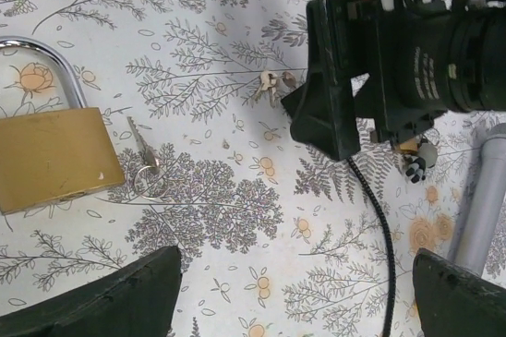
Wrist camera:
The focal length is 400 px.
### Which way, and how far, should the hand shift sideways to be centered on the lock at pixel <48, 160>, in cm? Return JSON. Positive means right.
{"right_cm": -14.0}

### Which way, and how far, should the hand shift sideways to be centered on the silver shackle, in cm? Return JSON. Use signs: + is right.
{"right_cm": -17.3}

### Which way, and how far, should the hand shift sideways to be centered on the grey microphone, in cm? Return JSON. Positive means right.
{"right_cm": 25.0}

